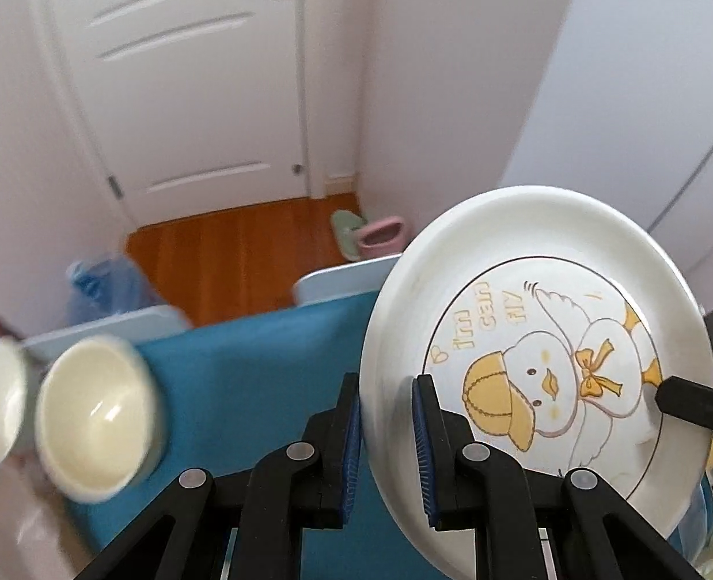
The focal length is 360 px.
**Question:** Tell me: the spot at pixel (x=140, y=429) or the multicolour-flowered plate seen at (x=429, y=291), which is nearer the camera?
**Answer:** No multicolour-flowered plate in this image.

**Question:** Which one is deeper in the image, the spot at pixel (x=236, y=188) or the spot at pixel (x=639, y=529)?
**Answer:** The spot at pixel (x=236, y=188).

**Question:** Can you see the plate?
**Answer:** Yes.

